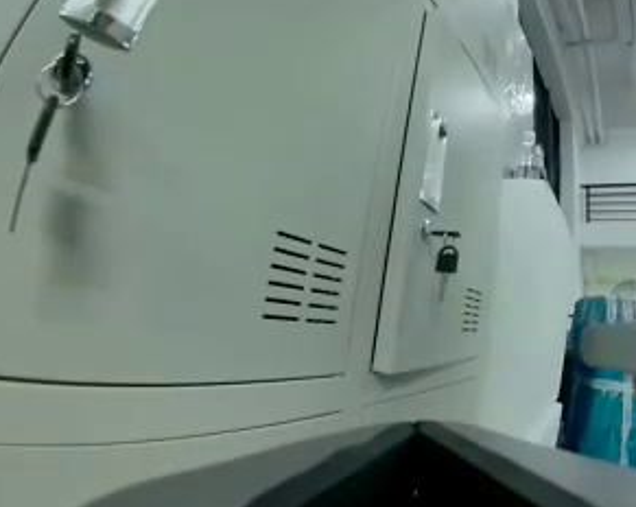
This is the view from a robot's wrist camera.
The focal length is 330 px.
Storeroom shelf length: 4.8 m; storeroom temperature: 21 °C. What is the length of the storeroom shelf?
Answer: The storeroom shelf is 4.8 m long.
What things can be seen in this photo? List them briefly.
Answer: Pale locker doors, keys, handles, vent slots, a blue wrapped object
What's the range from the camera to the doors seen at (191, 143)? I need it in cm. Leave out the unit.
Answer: 18.5
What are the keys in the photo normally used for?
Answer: They are used to lock and unlock the doors they fit.
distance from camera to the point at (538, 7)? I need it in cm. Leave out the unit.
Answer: 287.5
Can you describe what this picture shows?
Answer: A tilted close view of pale metal locker doors with keys hanging from their locks, with a blue wrapped object in the background on the right and a dark gripper part at the bottom.
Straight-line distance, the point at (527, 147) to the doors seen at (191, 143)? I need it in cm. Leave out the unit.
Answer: 87.2
